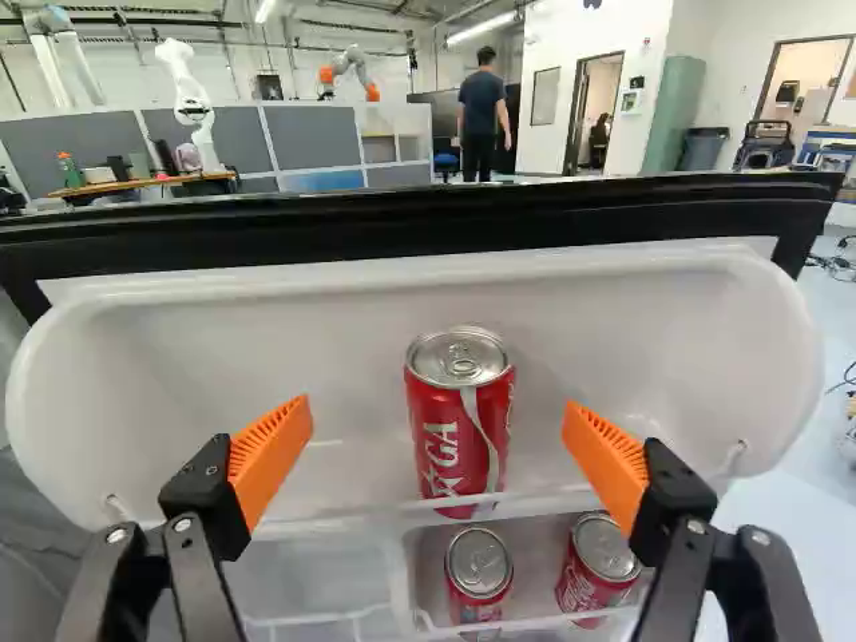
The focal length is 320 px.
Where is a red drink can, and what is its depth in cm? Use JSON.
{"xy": [459, 371], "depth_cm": 15.0}
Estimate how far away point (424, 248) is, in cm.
16.4
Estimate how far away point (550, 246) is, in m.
0.17
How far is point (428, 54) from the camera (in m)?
7.12
